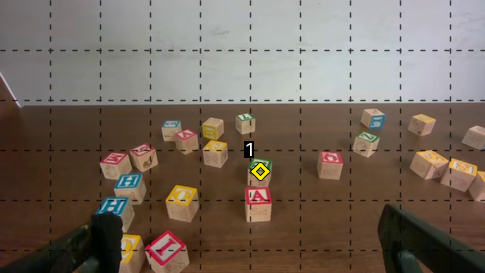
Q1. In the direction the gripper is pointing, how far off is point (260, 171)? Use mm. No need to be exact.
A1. Point (260, 171): 216mm.

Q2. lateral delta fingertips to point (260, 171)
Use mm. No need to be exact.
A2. Estimate: 24mm right.

